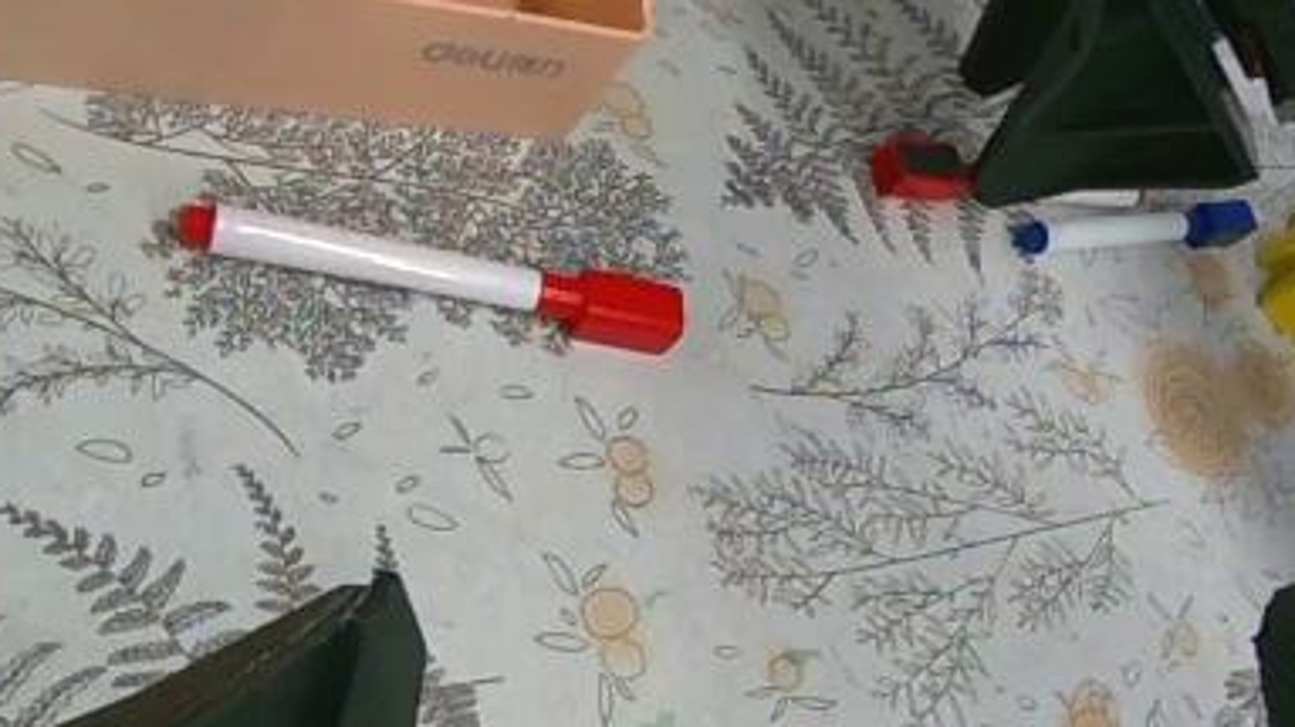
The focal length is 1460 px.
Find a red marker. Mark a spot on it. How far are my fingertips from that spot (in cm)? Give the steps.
Where the fingertips would meet: pixel (831, 601), depth ≈ 14.9 cm
Red marker: pixel (620, 309), depth ≈ 31.9 cm
Ahead = object depth - fingertip depth = 31.9 - 14.9 = 17.0 cm
Right of the fingertips ≈ -4.9 cm
Down from the fingertips ≈ -4.2 cm
Straight-line distance = √(ahead² + right² + down²) = √(17.0² + (-4.9)² + (-4.2)²) = 18.2 cm
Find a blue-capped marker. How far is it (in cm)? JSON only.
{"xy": [1100, 231], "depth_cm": 44.1}
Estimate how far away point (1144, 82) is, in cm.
35.8
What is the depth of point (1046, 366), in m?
0.41
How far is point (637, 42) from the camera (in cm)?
31.3
